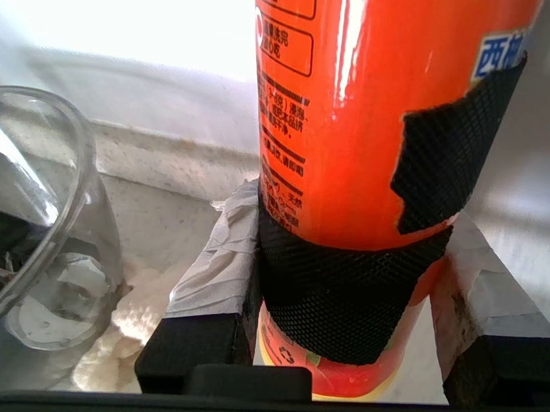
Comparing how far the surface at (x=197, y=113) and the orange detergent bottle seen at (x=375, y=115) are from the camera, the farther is the surface at (x=197, y=113).
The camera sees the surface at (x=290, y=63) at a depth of 7.1 cm.
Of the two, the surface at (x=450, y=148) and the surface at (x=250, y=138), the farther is the surface at (x=250, y=138).
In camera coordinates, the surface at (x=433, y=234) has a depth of 8.5 cm.
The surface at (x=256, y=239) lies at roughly 11.0 cm from the camera.
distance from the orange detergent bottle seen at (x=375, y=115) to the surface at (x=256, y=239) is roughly 5.6 cm
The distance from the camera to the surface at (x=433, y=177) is 7.4 cm.
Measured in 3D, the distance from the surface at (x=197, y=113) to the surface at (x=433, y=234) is 17.0 cm.
